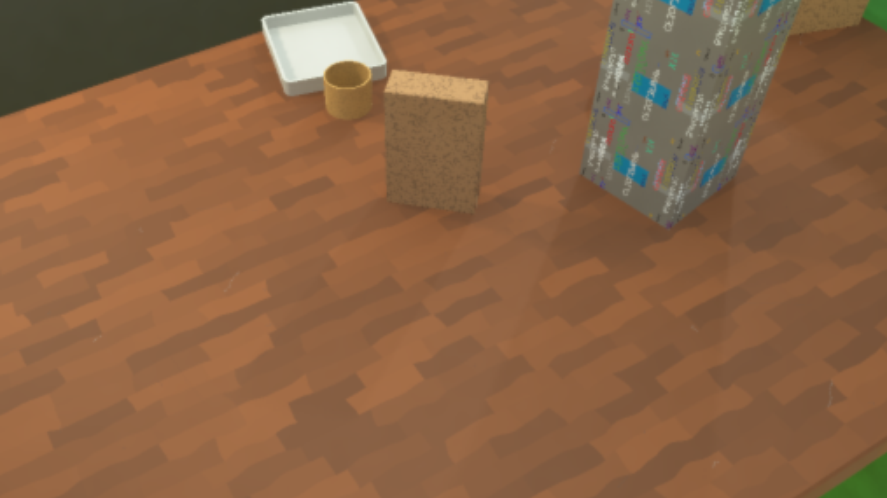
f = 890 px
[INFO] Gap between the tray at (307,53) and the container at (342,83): 7 millimetres
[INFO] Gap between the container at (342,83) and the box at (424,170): 78 millimetres
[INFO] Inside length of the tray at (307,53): 96 millimetres
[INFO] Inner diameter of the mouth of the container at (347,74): 35 millimetres
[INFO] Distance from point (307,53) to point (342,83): 62 millimetres
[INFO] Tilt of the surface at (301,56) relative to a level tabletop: 0°
